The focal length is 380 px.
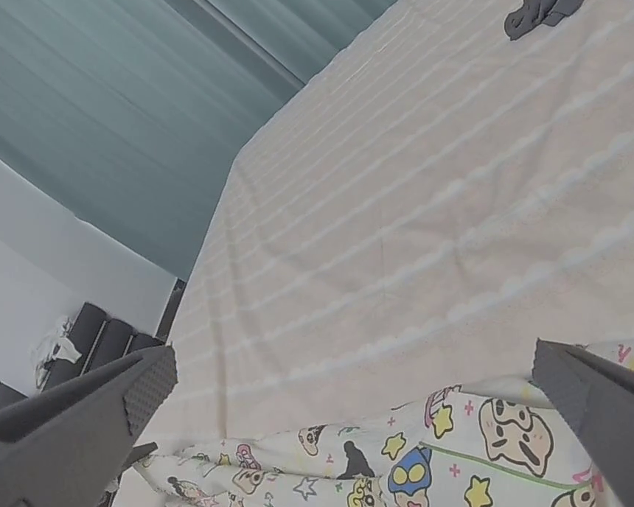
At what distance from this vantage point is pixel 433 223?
0.425 m

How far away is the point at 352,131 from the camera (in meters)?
0.745

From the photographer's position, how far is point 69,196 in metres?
2.134

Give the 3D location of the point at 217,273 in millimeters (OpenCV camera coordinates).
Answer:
(-237, 53, 922)

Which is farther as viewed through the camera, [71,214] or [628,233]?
[71,214]

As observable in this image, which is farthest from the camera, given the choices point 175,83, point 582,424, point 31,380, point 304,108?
point 31,380

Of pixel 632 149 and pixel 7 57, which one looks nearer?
pixel 632 149

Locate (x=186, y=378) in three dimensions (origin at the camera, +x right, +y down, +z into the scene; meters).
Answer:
(-0.255, 0.252, 0.748)

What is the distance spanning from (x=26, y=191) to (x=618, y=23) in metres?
2.771

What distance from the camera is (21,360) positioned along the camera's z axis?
6.131 ft

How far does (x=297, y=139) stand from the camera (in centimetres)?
100.5

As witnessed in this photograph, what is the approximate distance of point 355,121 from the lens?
2.507ft

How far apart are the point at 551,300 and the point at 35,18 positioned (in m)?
2.149

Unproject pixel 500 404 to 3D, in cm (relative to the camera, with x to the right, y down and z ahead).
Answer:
(9.7, 8.5, 19.4)

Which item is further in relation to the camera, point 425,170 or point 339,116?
point 339,116

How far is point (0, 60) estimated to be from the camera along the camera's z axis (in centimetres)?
148.2

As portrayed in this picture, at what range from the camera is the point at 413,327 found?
0.378m

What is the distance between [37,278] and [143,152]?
3.303 ft

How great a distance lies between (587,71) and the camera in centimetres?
31.9

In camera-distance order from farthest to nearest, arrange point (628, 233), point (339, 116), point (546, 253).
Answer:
point (339, 116) > point (546, 253) > point (628, 233)

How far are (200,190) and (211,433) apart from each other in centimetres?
171.8

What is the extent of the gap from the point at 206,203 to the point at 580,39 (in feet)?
6.764

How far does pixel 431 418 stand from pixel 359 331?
0.191 metres
